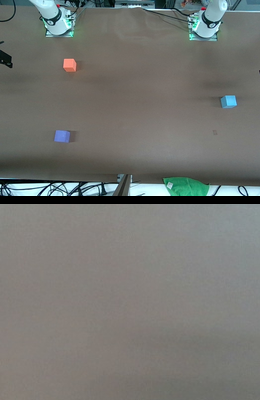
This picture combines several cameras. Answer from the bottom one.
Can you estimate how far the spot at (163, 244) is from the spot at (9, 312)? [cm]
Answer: 24.0 cm
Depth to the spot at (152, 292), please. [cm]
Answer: 57.2 cm
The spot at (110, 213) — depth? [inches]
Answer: 21.3 in
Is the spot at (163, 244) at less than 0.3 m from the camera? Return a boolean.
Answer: false
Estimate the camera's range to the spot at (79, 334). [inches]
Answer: 22.1 in
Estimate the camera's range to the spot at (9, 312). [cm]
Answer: 53.5 cm
